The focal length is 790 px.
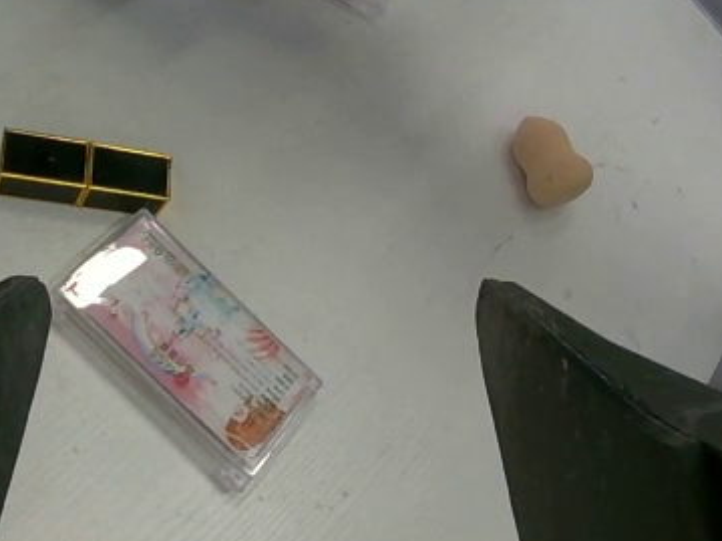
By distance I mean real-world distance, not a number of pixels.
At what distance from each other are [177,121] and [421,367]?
6.90 inches

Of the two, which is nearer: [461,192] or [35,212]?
[35,212]

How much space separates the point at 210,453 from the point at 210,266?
0.282 feet

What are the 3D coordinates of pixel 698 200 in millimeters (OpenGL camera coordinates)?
(236, 50, -574)

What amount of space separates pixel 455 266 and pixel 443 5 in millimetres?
182

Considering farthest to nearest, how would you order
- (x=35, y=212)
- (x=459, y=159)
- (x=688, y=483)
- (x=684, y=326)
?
1. (x=684, y=326)
2. (x=459, y=159)
3. (x=35, y=212)
4. (x=688, y=483)

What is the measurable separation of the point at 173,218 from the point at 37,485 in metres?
0.13

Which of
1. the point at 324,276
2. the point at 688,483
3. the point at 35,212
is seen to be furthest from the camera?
the point at 324,276

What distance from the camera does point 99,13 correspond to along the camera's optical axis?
38.2 centimetres

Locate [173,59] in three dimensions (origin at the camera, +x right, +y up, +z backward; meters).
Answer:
(-0.097, 0.109, -0.395)

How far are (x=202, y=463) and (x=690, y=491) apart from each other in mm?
289

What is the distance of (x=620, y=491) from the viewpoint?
90 millimetres

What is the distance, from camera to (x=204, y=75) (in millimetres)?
402

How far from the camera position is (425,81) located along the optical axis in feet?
1.57

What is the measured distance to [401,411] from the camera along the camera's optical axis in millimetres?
399

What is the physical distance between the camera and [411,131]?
46.1cm

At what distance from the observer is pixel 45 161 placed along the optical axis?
0.32 m

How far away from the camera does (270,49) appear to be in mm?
429

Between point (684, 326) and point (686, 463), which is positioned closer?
point (686, 463)

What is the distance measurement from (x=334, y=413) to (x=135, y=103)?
17.9cm

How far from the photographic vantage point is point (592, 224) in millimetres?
511

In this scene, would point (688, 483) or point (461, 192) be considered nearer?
point (688, 483)

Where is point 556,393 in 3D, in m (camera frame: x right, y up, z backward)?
(0.026, -0.016, -0.110)
